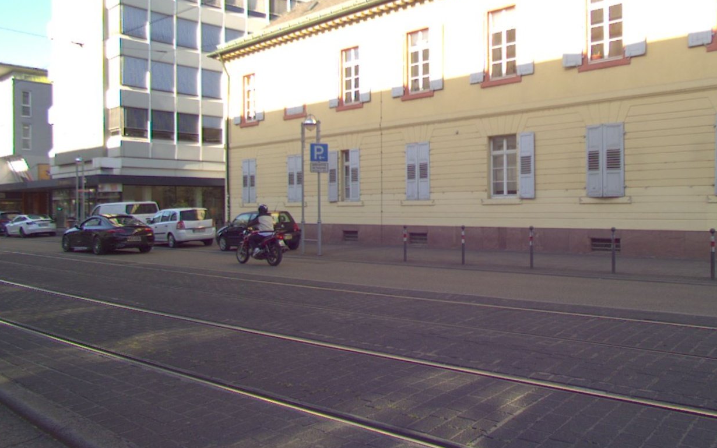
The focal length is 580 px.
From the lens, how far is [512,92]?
58.7ft

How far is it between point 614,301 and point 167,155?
36.8 metres

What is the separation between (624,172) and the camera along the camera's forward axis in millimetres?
15408

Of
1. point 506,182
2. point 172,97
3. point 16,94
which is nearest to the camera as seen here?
point 506,182

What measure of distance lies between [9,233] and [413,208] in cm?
3114

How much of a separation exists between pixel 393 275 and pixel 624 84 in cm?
835

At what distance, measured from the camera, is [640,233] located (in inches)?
596

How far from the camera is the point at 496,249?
18478 millimetres

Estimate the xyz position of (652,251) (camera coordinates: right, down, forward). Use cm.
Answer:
(792, 74, 1493)

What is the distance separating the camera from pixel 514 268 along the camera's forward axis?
1396 cm

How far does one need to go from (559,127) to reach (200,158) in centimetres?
3092

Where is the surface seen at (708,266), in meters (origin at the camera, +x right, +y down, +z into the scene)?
(8.11, 0.97, 12.73)

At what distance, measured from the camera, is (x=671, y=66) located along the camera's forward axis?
14401 millimetres

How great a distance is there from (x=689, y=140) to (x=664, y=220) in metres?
2.13

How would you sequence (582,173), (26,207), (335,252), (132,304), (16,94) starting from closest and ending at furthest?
(132,304) < (582,173) < (335,252) < (16,94) < (26,207)

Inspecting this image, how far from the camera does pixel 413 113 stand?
20922mm

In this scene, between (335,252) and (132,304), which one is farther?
(335,252)

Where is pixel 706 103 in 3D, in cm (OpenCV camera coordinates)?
(885, -298, 1385)

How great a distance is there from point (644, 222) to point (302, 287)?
9.72 metres

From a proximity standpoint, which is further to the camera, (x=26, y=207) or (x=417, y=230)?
(x=26, y=207)

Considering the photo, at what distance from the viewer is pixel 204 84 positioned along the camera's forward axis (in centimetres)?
4276

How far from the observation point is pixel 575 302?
879 cm

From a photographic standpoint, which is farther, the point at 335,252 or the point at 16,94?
the point at 16,94
